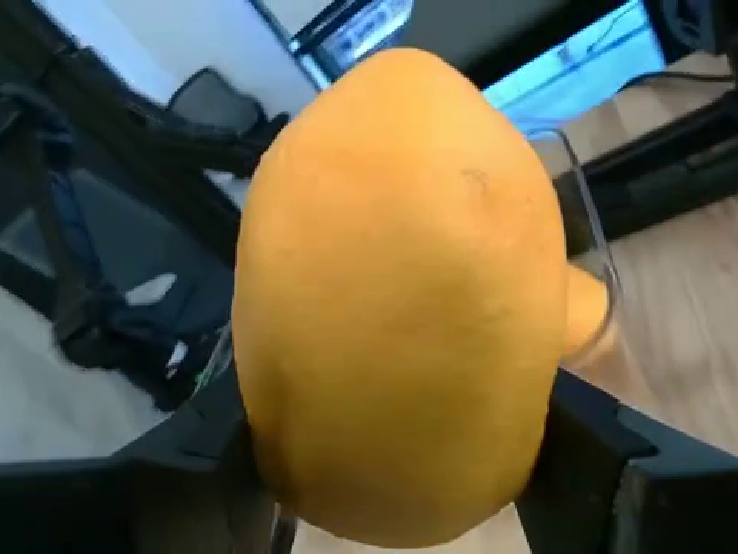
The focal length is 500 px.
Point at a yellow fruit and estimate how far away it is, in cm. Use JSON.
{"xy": [402, 277], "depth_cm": 6.2}
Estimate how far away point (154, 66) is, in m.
3.10
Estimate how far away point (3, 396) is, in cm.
166.5
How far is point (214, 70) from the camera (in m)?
3.11
